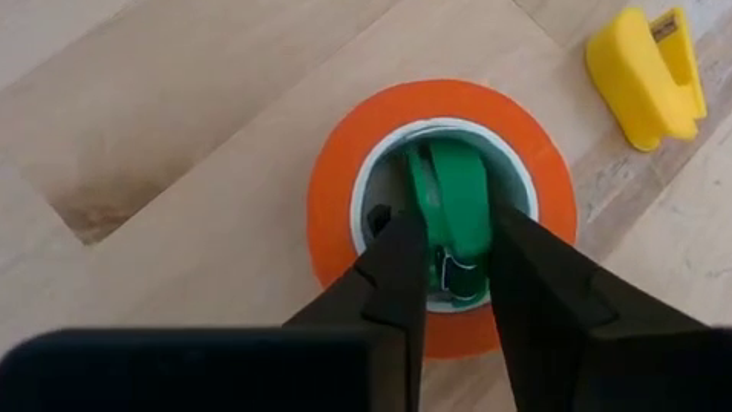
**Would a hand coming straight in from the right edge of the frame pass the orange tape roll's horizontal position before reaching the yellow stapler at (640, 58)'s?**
no

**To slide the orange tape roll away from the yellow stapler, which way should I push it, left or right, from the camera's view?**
left

